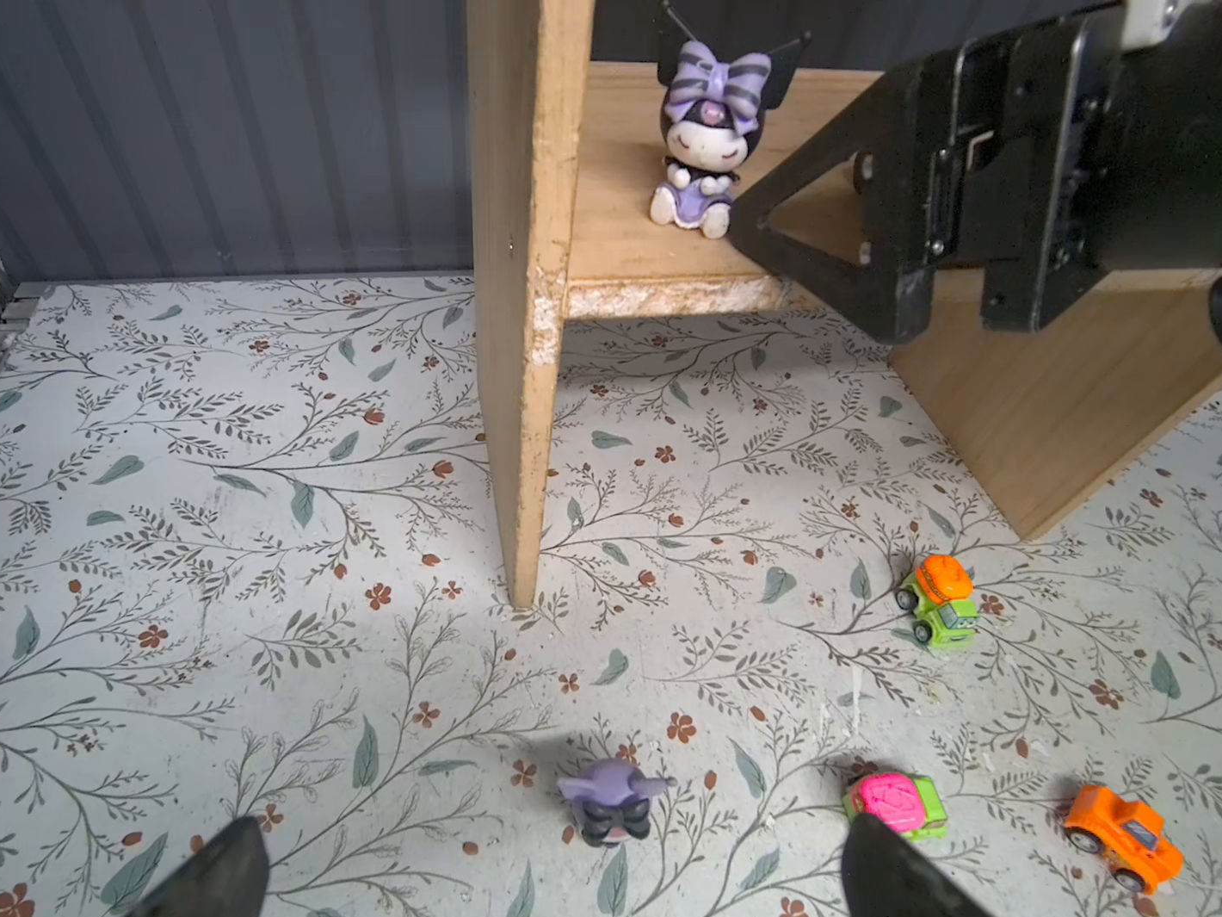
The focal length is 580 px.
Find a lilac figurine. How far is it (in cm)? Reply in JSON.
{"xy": [716, 105], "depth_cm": 19.4}
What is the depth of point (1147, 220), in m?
0.147
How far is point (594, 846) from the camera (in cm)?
29.5
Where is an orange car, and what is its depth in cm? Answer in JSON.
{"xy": [1112, 827], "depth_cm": 29.9}
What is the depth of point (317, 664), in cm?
33.7
